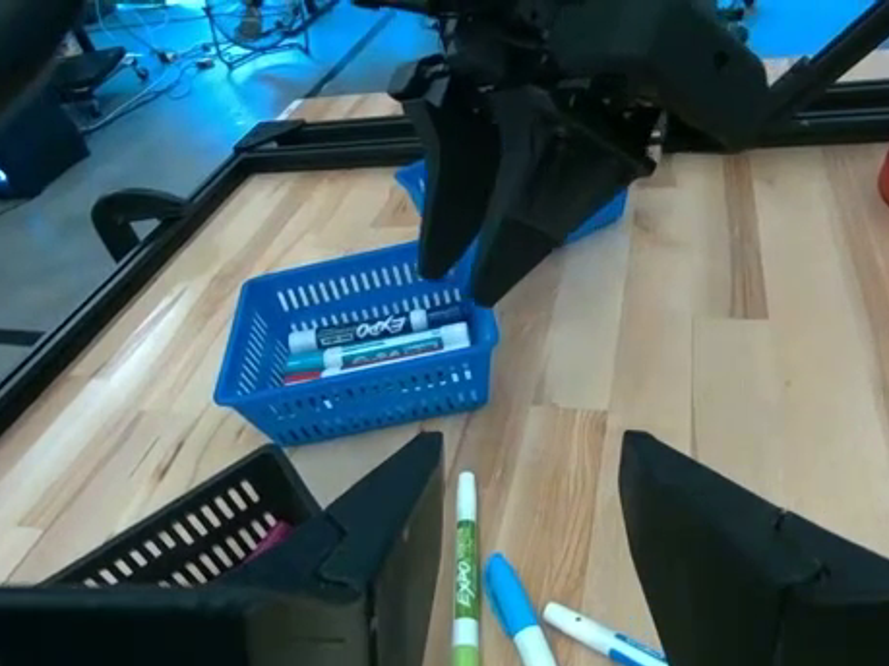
(1) Where do I need to move, side to side and up and down, to be pointing at the green marker at 467,566 in meters?
Solution: Left: 0.015 meters, down: 0.132 meters
(2) how much further forward from the jaw tips to the blue marker at 521,630
Measure in meters.
Solution: 0.107 meters
(3) Along the approach direction, how far must the gripper still advance to reach the green marker at 467,566 in meters?
Solution: 0.138 meters
(4) How far above or below the gripper's pointing line is the blue marker at 521,630 in the wrist camera image in meters?
Solution: Down: 0.140 meters
